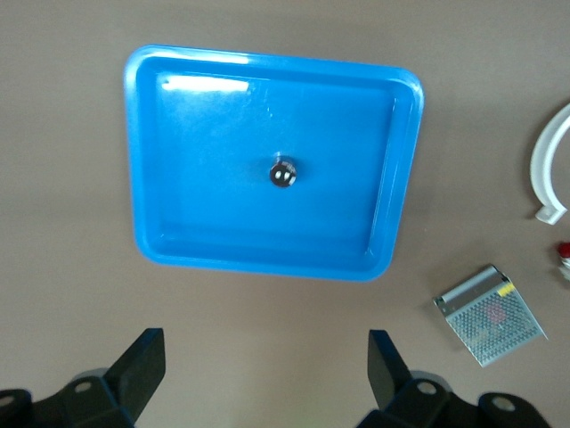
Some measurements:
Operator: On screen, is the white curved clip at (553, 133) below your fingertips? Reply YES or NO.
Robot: NO.
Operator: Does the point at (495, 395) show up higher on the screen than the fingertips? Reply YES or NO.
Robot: NO.
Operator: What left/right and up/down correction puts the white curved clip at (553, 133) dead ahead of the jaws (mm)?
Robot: 326 right, then 141 up
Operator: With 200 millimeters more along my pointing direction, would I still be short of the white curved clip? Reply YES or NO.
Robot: YES.
